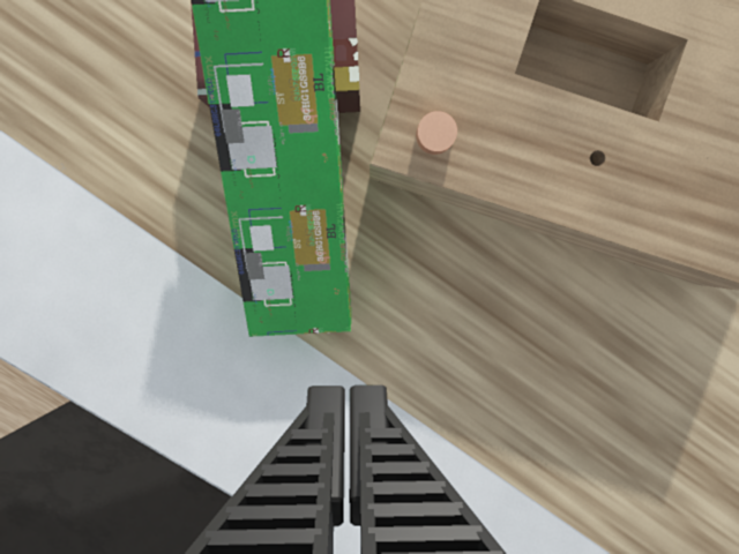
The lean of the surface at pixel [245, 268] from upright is 69°.
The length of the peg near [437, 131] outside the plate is 0.7 cm.
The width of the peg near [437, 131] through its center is 1.3 cm.
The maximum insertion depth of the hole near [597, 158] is 1.0 cm.
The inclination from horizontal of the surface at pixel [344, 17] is 0°.
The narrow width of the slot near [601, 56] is 2.9 cm.
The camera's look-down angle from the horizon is 86°.
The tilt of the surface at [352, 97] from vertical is 0°.
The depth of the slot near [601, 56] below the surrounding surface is 2.5 cm.
